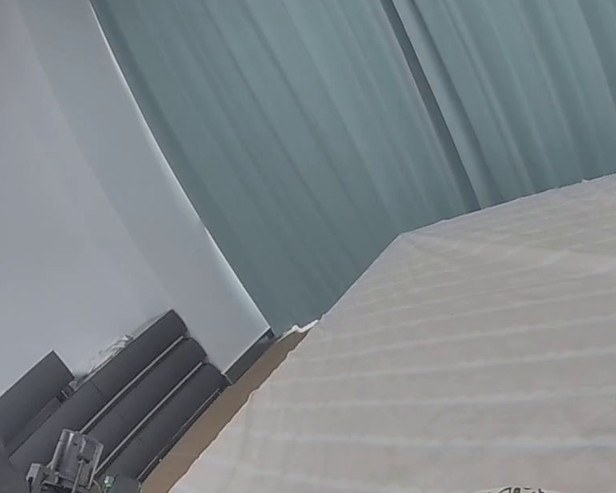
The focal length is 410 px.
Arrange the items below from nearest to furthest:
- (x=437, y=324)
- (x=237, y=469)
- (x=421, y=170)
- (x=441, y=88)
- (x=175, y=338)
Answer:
(x=237, y=469) < (x=437, y=324) < (x=441, y=88) < (x=421, y=170) < (x=175, y=338)

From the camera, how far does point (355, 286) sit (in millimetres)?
1278

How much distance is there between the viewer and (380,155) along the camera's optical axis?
1.822 metres

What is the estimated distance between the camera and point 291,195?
2.229m

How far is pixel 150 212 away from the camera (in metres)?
2.476

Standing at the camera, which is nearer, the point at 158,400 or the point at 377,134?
the point at 377,134

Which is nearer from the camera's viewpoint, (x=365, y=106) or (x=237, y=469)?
(x=237, y=469)

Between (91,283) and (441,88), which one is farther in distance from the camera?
(91,283)

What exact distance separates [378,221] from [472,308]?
1.288 metres

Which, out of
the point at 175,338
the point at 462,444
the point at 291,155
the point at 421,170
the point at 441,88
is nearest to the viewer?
the point at 462,444

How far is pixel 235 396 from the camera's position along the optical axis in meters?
2.329

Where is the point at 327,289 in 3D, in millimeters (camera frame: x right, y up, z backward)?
(109, -242, -2394)

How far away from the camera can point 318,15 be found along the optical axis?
67.86 inches

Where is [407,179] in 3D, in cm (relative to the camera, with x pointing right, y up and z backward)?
(41.8, 29.9, -179.4)

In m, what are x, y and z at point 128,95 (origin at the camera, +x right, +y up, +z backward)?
(-1.099, 0.909, -2.538)

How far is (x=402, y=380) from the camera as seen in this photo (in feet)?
2.071

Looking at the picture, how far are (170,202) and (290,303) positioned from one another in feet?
3.072

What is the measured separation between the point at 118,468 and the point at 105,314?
2.565 ft

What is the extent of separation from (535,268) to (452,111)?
3.213 feet

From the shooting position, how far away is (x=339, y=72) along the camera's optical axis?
1778mm

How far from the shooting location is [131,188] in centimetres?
244.0

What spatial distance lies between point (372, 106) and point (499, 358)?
1.427m

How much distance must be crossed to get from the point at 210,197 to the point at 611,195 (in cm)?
212.6
